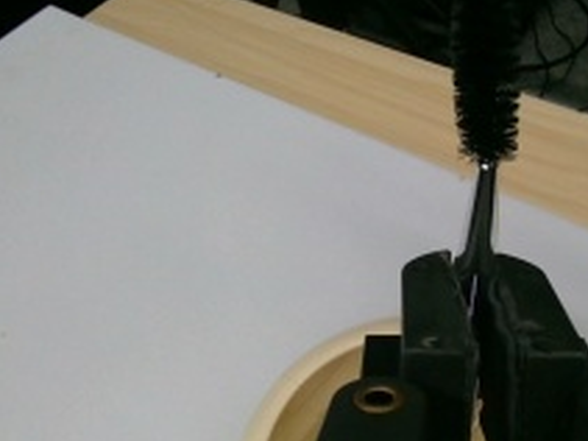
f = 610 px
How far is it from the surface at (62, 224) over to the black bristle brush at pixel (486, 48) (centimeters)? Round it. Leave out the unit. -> 35
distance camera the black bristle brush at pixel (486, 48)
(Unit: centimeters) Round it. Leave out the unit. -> 9
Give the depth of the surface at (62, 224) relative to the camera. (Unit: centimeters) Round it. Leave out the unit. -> 40
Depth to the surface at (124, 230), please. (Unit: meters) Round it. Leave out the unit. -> 0.38
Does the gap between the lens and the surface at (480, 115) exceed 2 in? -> Yes.
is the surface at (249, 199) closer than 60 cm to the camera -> Yes.
